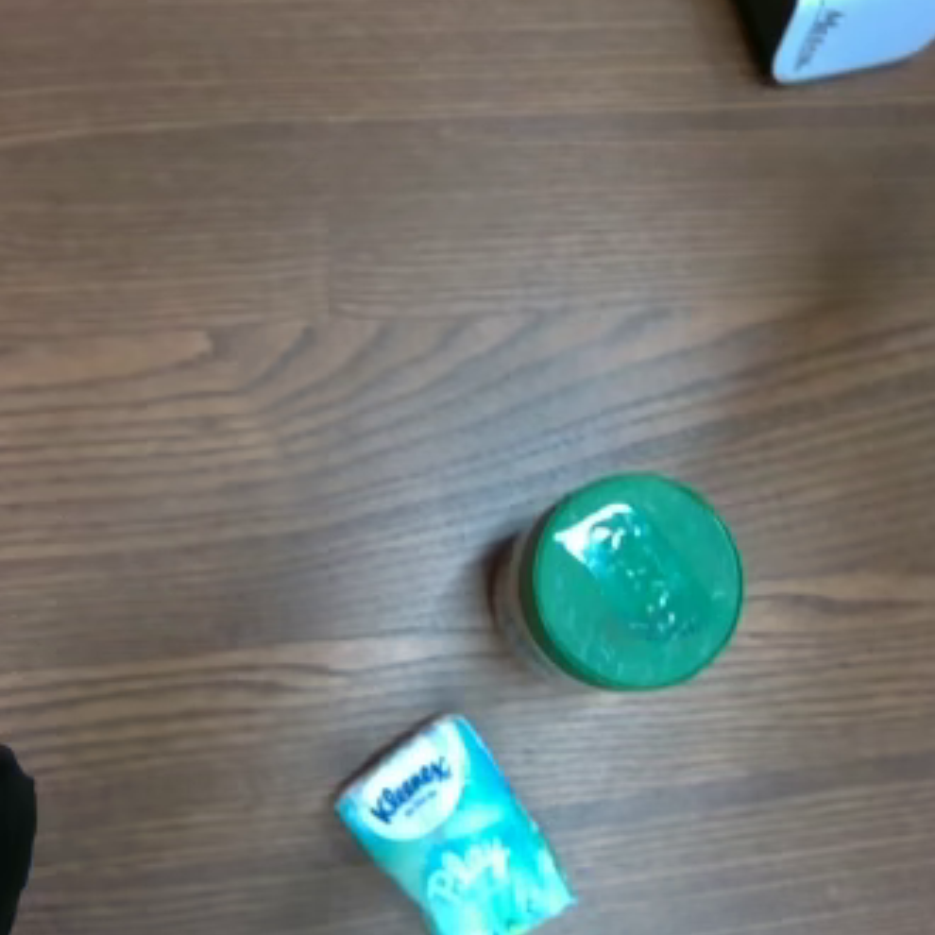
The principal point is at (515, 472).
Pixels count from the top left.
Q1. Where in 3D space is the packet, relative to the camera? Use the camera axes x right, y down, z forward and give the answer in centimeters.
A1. (-2.7, 11.1, 30.2)

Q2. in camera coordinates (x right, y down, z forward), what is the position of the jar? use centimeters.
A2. (3.1, 2.9, 27.1)

